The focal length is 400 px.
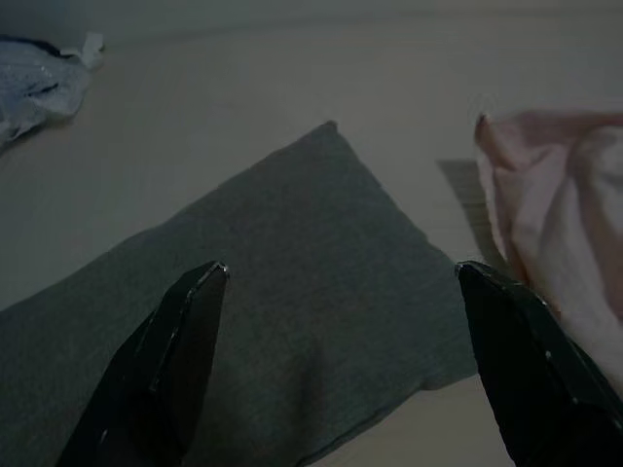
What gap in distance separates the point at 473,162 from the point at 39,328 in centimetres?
52.0

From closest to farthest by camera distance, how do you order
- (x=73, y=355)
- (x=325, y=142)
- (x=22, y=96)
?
(x=73, y=355), (x=325, y=142), (x=22, y=96)

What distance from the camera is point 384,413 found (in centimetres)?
30.6

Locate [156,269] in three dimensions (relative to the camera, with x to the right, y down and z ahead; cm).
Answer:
(-13.6, 3.4, 33.9)

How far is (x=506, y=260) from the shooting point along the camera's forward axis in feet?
1.287

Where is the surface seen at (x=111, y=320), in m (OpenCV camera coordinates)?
(-0.166, 0.073, 0.321)

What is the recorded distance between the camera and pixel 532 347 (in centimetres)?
7.5

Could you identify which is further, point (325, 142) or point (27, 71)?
point (27, 71)

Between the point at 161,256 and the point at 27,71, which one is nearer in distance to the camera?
the point at 161,256

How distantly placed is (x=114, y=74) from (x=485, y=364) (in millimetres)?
945

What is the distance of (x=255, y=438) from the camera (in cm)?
27.7

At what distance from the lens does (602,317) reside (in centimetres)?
30.1

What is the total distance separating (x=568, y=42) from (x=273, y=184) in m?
0.765

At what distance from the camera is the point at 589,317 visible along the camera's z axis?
0.304 meters

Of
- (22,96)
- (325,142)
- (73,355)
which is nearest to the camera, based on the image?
(73,355)

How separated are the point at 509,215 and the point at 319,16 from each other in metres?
0.687

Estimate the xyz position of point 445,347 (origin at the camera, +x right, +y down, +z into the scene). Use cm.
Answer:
(10.0, 9.0, 30.2)

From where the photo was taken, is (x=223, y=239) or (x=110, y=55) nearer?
(x=223, y=239)

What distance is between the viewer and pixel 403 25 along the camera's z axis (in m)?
0.846

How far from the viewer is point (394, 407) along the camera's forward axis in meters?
0.308

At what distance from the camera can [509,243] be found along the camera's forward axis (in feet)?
1.291

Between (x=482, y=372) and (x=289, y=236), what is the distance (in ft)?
0.824
